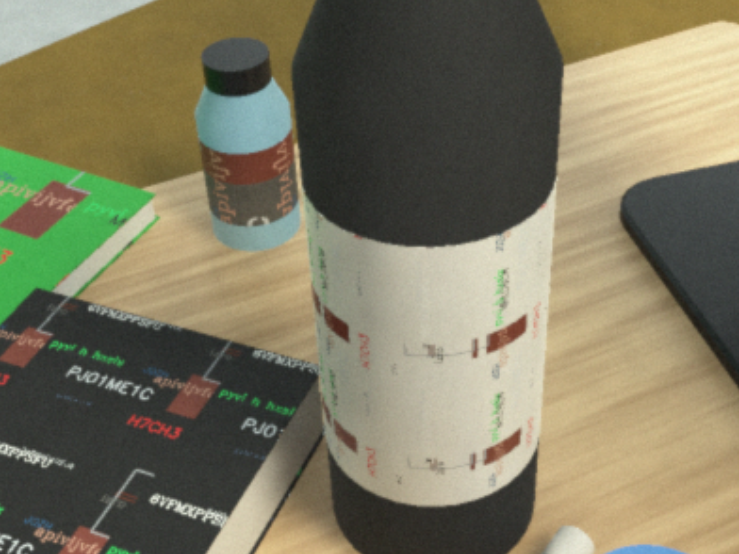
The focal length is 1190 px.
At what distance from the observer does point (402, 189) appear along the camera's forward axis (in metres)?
0.312

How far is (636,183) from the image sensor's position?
0.578 meters

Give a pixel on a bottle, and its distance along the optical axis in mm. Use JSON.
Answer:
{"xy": [247, 147], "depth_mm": 527}

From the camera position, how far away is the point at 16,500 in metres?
0.411

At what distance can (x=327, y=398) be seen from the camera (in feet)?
1.298

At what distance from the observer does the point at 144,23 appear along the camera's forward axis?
74.7cm

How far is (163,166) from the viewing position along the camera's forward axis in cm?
62.4

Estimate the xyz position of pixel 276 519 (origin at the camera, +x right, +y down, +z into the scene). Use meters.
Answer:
(-0.035, 0.090, 0.444)

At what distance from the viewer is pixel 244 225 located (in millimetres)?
555

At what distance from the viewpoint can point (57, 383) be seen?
45.4 cm
